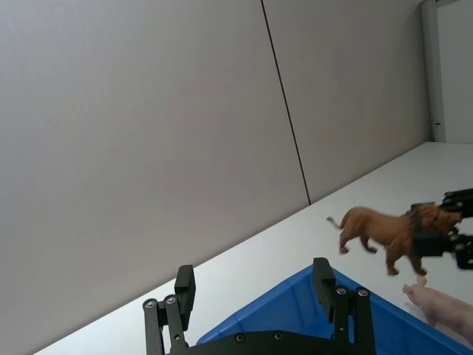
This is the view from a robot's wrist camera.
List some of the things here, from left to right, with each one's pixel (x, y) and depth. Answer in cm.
- blue plastic bin: [293, 305], 32.7 cm
- pink toy figurine: [436, 306], 28.9 cm

